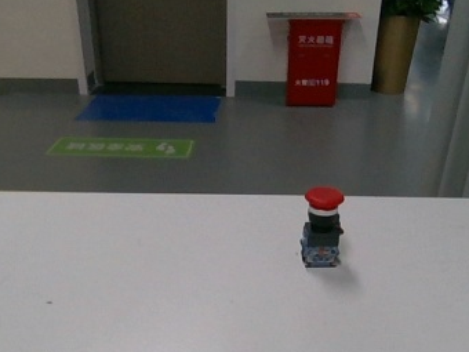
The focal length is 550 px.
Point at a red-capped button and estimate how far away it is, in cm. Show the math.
Location: (323, 198)
Opposite edges: (305, 198), (344, 198)
Apparent span = 344 − 305 = 39 px
Real span ≈ 3.7 cm
Depth = focal length × real span ÷ apparent span = 550 × 3.7 ÷ 39 = 52.2 cm
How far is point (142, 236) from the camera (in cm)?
61.2
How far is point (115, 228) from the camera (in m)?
0.629
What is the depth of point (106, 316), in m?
0.487
